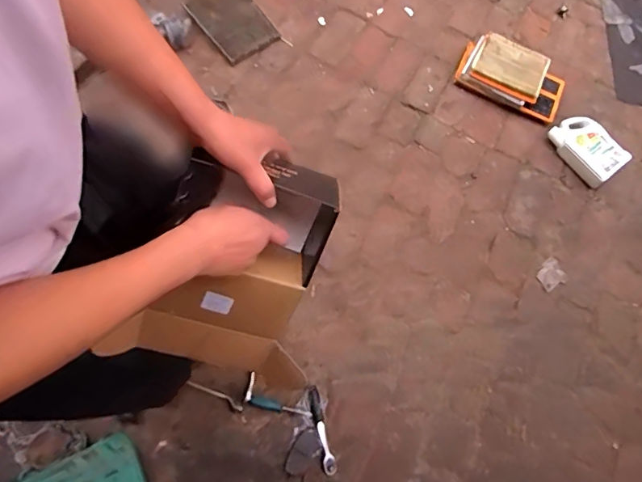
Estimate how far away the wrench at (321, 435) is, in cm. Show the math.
Edges: (312, 385), (330, 476)
Actual span across the line of sight ≈ 22.6 cm
Span in pixels = √((330 - 312)² + (476 - 385)²) = 93 px
Focal length ≈ 480 px
Depth = focal length · actual span / span in pixels = 480 · 22.6 / 93 = 116.6 cm
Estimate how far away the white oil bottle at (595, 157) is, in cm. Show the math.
Edges: (561, 120), (613, 174)
Actual span across the line of sight ≈ 24.7 cm
Span in pixels = √((613 - 561)² + (174 - 120)²) = 75 px
Depth = focal length · actual span / span in pixels = 480 · 24.7 / 75 = 158.1 cm
